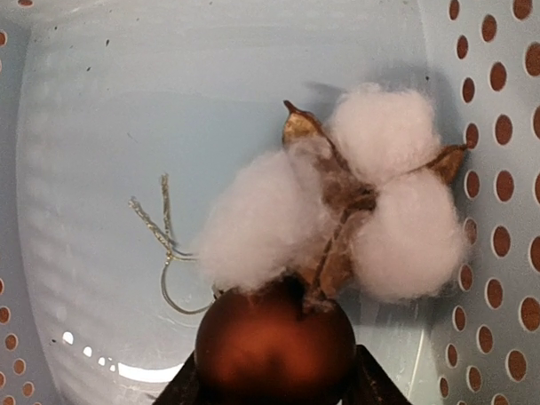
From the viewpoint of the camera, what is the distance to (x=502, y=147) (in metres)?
0.06

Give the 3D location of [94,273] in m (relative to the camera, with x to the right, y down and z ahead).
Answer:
(-0.076, 0.031, 0.114)

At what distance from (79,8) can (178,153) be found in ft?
0.31

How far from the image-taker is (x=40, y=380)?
112mm

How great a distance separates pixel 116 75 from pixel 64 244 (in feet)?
0.26

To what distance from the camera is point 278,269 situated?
7.4 cm

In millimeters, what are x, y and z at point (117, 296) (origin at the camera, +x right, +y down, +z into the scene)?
(-65, 40, 113)

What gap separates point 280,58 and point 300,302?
82mm

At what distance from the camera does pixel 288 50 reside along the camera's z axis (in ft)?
0.33

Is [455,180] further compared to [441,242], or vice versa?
[455,180]

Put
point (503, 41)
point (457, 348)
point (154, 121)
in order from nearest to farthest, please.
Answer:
point (503, 41), point (457, 348), point (154, 121)

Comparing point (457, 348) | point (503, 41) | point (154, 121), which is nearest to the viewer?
point (503, 41)

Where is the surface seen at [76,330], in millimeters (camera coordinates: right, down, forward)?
(-95, 63, 117)

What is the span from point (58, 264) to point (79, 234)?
0.02 metres

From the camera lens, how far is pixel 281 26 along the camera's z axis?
9.9 cm

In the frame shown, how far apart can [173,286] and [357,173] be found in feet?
0.26

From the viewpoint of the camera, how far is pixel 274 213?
2.91 inches

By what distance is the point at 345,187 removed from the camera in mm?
78

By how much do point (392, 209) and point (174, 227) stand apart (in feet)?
0.25

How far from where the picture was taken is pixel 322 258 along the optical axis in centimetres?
7.2

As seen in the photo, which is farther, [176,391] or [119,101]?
[119,101]

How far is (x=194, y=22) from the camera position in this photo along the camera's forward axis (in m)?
0.10

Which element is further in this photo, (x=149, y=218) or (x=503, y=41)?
(x=149, y=218)
